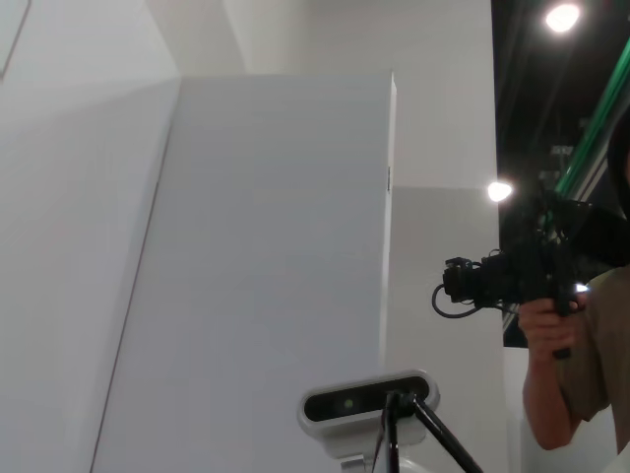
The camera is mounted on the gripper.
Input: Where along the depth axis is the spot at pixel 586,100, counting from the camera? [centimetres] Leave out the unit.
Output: 371.9
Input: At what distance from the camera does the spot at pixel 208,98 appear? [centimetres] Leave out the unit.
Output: 98.6
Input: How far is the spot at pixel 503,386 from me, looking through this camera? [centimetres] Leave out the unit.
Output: 160.8
